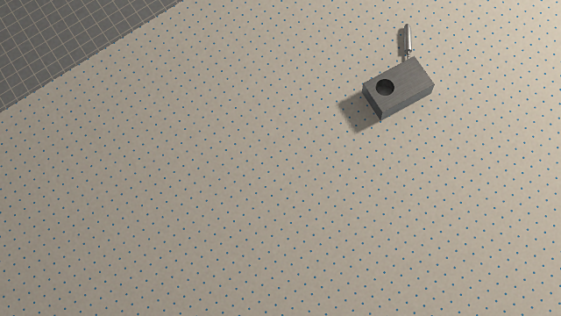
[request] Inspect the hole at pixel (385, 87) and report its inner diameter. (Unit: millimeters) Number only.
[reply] 23
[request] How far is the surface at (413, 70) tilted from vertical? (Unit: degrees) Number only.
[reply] 90
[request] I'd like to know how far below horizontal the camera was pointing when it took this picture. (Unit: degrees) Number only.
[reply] 71
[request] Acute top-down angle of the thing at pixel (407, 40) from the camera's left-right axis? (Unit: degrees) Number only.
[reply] 88
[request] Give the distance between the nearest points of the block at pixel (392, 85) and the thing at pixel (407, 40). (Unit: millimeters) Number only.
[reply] 6
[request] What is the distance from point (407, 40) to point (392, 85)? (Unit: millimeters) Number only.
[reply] 74
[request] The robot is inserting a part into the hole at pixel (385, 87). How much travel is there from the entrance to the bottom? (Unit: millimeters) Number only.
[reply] 19
